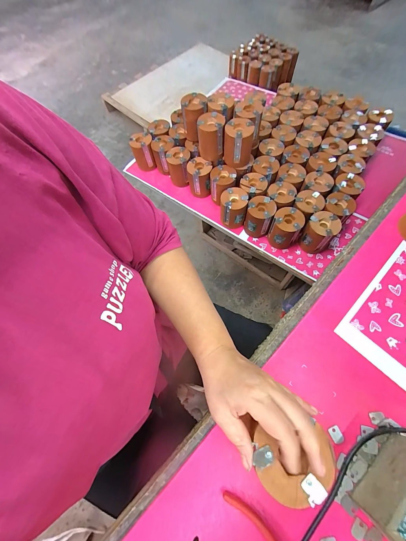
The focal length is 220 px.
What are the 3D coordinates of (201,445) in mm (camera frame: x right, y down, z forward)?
(-2, 242, 308)

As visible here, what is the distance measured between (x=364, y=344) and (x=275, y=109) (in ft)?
2.741

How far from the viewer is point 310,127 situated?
0.763 metres

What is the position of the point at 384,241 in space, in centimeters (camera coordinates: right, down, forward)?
(33.6, -5.4, 41.3)

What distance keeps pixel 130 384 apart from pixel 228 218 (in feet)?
1.797

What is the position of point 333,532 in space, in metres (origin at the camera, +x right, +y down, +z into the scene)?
(0.156, 0.314, 0.267)

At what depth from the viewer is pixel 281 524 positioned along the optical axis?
273mm

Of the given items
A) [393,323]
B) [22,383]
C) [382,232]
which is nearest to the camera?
[22,383]

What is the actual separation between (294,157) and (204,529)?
85.5cm

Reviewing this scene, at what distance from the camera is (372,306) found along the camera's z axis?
0.366 m

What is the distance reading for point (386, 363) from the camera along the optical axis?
336mm

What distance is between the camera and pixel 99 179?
0.198 meters

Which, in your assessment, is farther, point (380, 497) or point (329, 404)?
point (329, 404)

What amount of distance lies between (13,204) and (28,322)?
7.5cm

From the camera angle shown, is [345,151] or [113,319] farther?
[345,151]

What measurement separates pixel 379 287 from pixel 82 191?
45.2 cm

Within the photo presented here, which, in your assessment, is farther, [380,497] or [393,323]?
[393,323]

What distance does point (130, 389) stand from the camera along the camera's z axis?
223 mm

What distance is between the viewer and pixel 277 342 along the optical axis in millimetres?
353

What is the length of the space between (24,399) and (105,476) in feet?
1.336

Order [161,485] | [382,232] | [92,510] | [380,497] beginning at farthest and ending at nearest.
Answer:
[92,510]
[382,232]
[161,485]
[380,497]

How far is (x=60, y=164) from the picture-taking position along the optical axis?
0.521 feet

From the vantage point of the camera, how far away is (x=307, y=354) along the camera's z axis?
343mm
